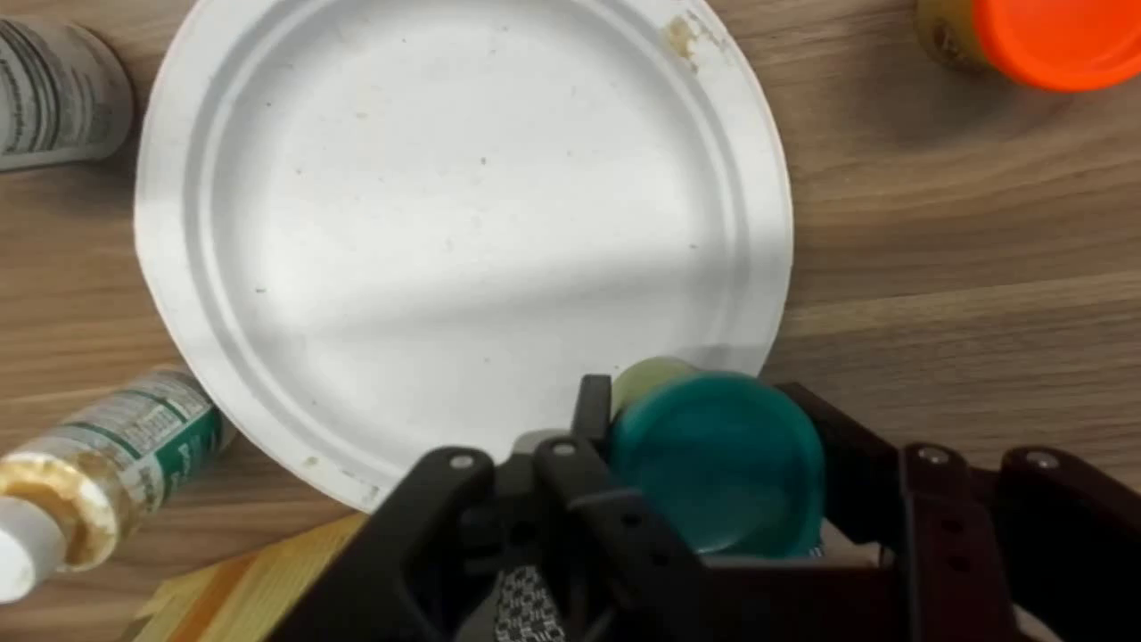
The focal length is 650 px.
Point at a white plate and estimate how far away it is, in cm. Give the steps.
Position in the image: (465, 208)
Edges: (139, 254), (790, 254)
Apparent size = 790 − 139 = 651 px
Physical size ≈ 22.0 cm
Distance from the camera = focal length × physical size ÷ apparent size = 650 × 22.0 ÷ 651 = 22.0 cm
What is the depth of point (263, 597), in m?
0.24
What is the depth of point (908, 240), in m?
0.23
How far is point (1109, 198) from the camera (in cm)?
22.1
